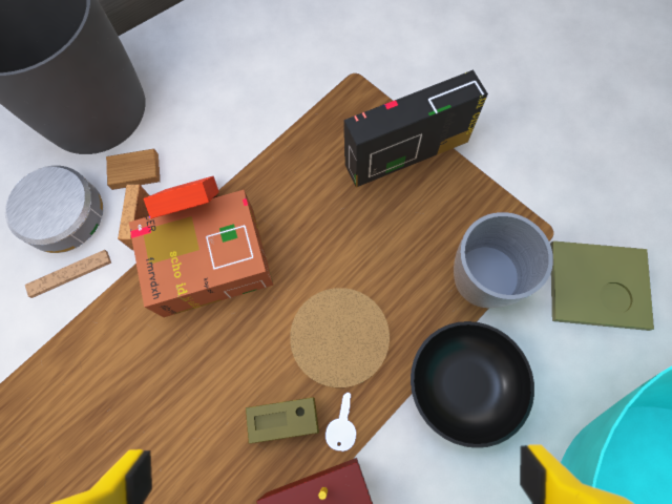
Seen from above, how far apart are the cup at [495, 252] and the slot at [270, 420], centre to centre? About 24.1 cm.
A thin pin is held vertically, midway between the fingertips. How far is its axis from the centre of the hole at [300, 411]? About 4.5 cm.
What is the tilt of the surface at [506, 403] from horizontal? About 39°.
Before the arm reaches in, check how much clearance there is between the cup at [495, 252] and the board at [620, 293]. About 3.1 cm.
